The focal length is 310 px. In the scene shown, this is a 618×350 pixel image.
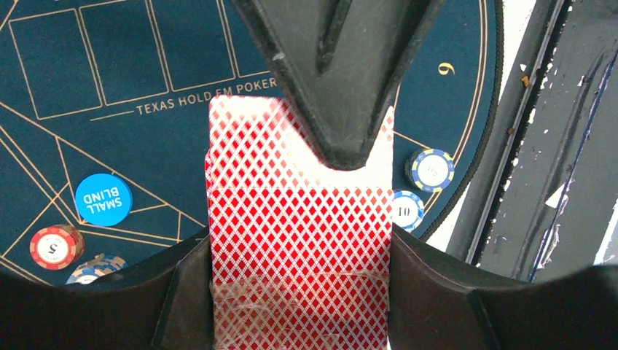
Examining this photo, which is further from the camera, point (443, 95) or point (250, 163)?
point (443, 95)

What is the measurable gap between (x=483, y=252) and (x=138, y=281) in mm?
346

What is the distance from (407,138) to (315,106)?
234 millimetres

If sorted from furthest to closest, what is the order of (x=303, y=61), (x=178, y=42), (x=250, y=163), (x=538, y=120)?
(x=538, y=120) → (x=178, y=42) → (x=250, y=163) → (x=303, y=61)

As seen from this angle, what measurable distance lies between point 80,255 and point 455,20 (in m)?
0.42

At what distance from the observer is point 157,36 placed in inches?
11.20

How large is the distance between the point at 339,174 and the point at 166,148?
238mm

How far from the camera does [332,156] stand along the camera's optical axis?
100mm

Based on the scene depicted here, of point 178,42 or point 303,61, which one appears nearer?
point 303,61

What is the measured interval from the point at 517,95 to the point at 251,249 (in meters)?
0.33

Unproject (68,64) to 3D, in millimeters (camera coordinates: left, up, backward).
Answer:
(221, 104, -283)

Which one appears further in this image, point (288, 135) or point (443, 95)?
point (443, 95)

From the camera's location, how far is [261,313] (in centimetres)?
11.0

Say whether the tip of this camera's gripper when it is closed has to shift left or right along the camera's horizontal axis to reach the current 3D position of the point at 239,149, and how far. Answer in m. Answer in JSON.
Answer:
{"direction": "left", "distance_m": 0.022}

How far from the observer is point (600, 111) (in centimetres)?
31.6

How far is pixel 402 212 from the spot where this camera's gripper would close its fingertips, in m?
0.17

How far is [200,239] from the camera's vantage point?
106 mm

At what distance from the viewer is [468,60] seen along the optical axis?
30.1 cm

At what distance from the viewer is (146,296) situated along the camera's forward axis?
0.06 meters

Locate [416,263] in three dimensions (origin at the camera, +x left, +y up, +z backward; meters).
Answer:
(-0.030, -0.024, -0.088)

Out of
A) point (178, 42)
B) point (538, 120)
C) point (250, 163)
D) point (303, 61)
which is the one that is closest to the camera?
point (303, 61)

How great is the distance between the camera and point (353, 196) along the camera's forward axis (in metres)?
0.11

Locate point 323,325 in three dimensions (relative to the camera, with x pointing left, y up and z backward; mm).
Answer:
(-5, -53, -113)

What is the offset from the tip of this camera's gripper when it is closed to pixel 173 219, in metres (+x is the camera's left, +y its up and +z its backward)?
(0.130, -0.021, -0.152)

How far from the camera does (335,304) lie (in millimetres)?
113

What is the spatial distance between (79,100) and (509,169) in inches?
16.71

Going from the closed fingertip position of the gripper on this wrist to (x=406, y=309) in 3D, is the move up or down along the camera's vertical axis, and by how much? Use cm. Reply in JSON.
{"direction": "down", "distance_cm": 2.2}
